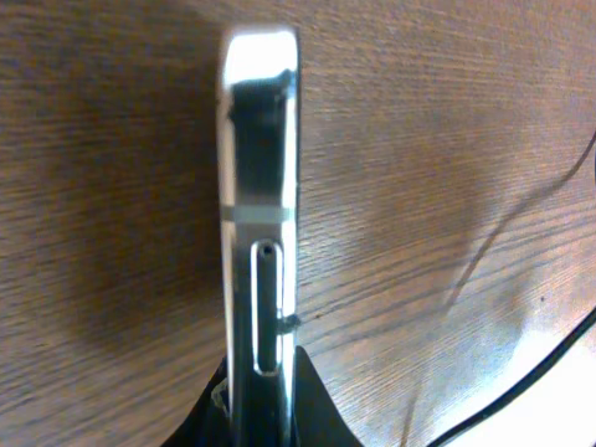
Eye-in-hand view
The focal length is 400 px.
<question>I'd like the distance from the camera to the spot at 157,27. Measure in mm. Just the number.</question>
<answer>86</answer>
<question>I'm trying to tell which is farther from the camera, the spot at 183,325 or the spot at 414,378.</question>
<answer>spot at 414,378</answer>
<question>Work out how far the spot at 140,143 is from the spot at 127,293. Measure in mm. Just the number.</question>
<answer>36</answer>
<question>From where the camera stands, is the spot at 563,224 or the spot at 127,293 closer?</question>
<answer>spot at 127,293</answer>
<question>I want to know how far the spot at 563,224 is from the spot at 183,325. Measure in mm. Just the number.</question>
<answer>255</answer>
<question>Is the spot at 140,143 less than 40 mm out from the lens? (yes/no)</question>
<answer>No</answer>
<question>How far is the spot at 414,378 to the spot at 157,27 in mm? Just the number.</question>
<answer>179</answer>
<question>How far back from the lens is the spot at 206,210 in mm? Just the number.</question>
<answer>104</answer>
